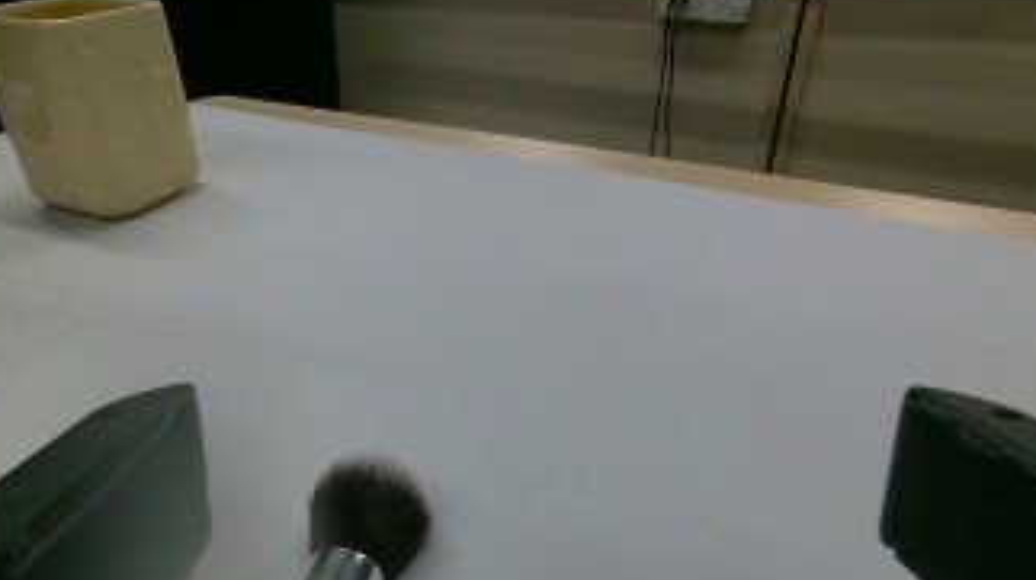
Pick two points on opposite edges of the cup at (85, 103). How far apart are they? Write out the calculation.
Real span ≈ 9.8 cm
Endpoints: (4, 125), (180, 78)
Span in pixels = √((180 − 4)² + (125 − 78)²) = 182 px
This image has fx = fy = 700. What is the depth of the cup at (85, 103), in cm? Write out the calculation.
Depth = focal length × real span / span in pixels = 700 × 9.8 / 182 = 37.7 cm
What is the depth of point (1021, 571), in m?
0.071
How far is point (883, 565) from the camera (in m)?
0.193
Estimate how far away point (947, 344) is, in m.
0.279
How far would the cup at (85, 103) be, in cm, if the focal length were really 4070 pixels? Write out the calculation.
Depth = focal length × real span / span in pixels = 4070 × 9.8 / 182 = 219.2 cm
